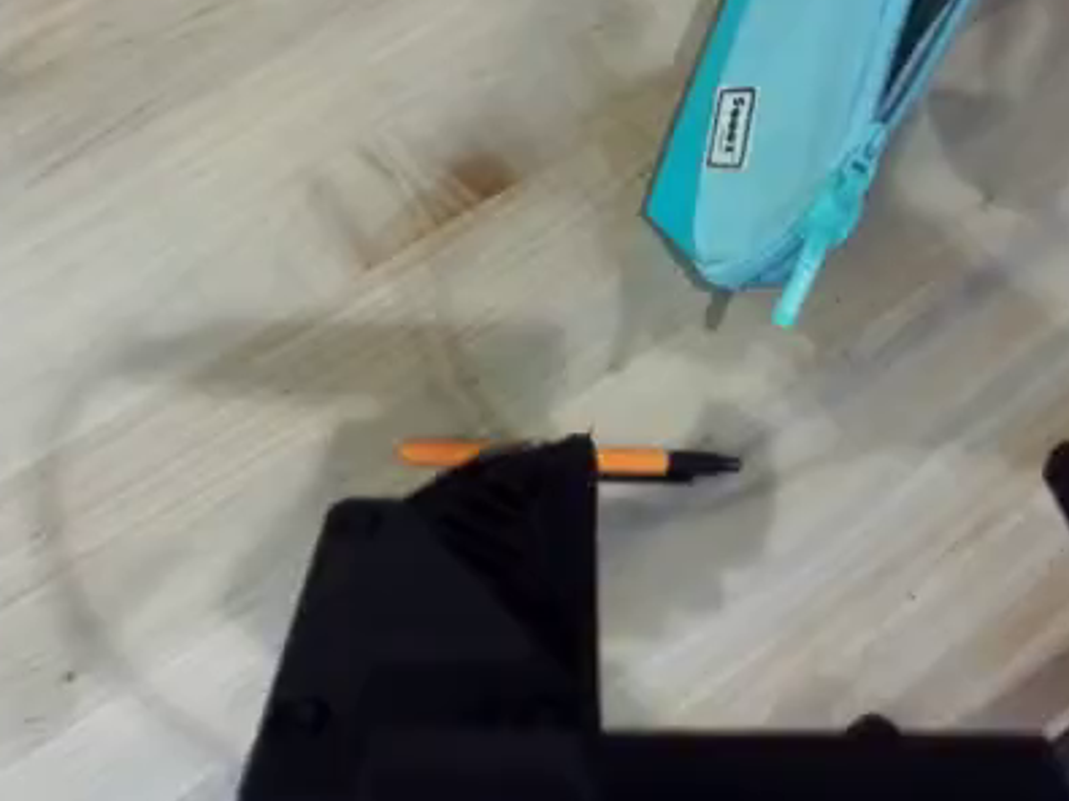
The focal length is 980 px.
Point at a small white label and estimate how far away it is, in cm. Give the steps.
Pixel: (732, 120)
Opposite edges: (726, 166), (738, 88)
Size in pixels = √((738 − 726)² + (166 − 88)²) = 79 px
True size ≈ 3.1 cm
Depth = focal length × true size ÷ size in pixels = 980 × 3.1 ÷ 79 = 38.5 cm
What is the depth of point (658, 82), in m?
0.44
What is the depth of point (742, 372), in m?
0.44
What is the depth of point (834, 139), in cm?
36.0
